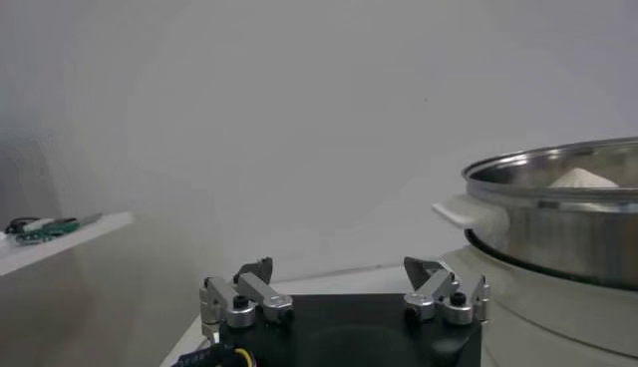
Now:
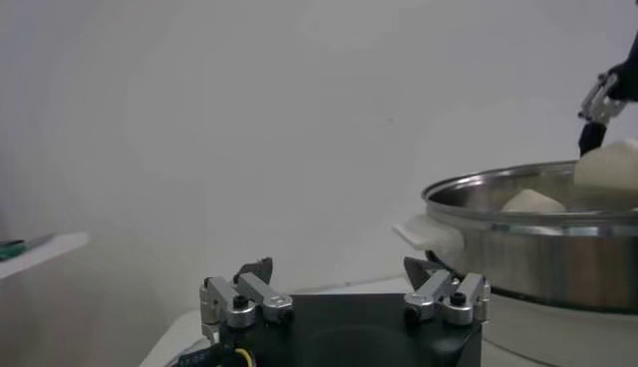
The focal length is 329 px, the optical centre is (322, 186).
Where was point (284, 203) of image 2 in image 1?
[317, 185]
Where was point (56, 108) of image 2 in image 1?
[100, 93]
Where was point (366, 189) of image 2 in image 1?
[399, 170]
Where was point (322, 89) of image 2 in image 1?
[355, 68]
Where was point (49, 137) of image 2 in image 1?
[95, 121]
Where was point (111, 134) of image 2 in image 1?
[150, 117]
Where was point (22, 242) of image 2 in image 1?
[75, 220]
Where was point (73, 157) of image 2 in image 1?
[117, 140]
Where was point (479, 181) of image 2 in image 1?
[525, 160]
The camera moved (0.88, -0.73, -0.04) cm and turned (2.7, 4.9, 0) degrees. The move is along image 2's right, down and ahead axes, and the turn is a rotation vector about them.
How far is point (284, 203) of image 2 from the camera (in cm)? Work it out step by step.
In image 1: (317, 185)
Lens distortion: small
Without the rotation = (317, 185) rotated by (-2.7, -4.9, 0) degrees = (289, 201)
Shift in x = 289 - 284 = 5 px, too small to triangulate
Depth ≈ 65.9 cm
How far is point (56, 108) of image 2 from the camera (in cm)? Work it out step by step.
In image 1: (100, 93)
Lens distortion: small
Without the rotation = (100, 93) rotated by (-2.7, -4.9, 0) degrees = (60, 104)
Shift in x = 60 - 56 = 4 px, too small to triangulate
Depth ≈ 61.3 cm
